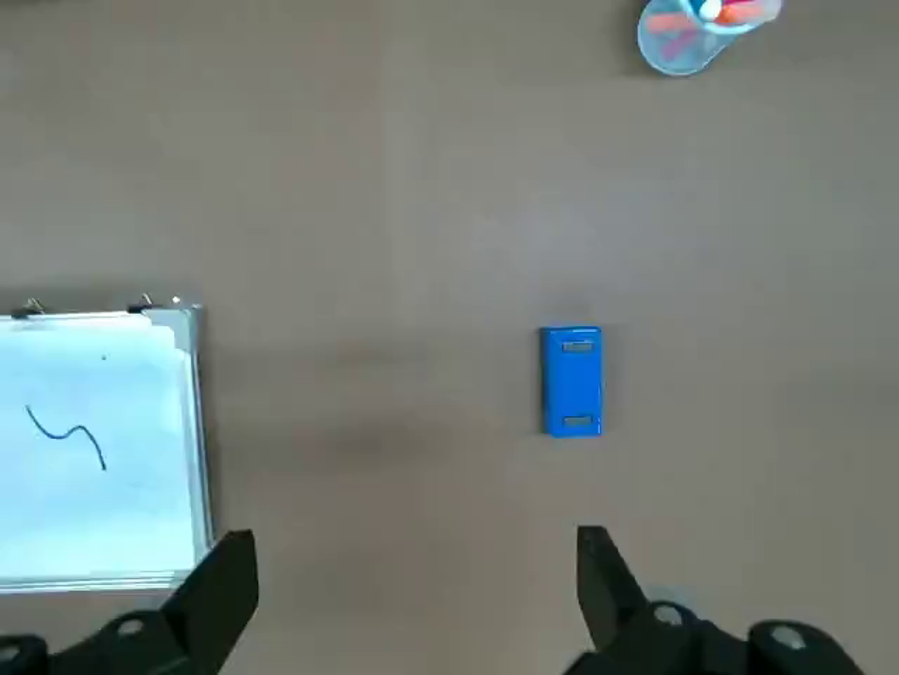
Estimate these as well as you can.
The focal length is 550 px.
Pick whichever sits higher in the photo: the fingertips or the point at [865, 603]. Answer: The fingertips
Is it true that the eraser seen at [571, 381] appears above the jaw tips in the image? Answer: Yes
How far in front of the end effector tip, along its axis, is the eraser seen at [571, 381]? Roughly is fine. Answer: 37 centimeters
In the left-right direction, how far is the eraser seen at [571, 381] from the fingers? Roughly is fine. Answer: Right: 12 centimeters
